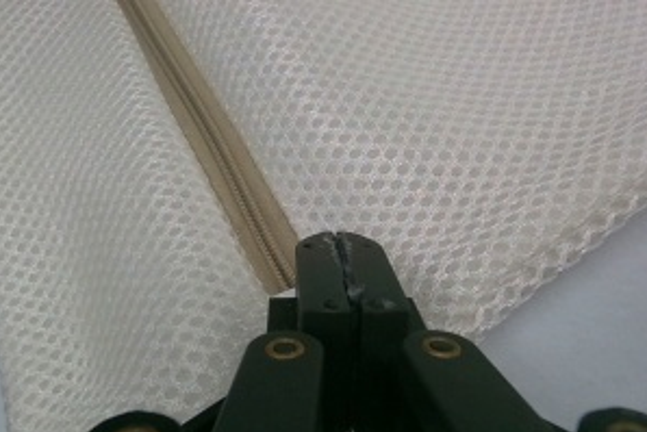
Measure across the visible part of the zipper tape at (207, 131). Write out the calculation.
True span ≈ 1.3 cm
Edge pixels: (193, 151), (232, 128)
Span in the image = √((232 − 193)² + (151 − 128)²) = 45 px
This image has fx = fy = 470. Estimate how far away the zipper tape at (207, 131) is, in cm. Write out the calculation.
Depth = focal length × true span / span in the image = 470 × 1.3 / 45 = 13.6 cm
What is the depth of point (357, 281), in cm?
8.3
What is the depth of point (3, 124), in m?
0.160
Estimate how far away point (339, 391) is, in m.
0.077
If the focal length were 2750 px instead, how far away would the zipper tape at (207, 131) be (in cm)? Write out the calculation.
Depth = focal length × true span / span in the image = 2750 × 1.3 / 45 = 79.4 cm
